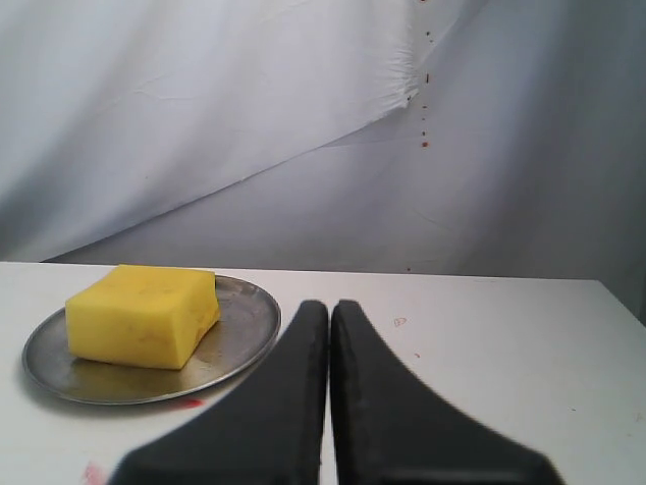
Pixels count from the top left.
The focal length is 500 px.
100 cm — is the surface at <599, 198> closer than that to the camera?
yep
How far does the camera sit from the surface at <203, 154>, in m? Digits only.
0.858
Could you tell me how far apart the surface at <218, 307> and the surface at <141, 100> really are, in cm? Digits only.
43.0
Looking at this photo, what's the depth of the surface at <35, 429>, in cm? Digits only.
43.1
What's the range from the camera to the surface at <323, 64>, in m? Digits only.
0.797
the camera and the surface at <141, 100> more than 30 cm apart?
yep
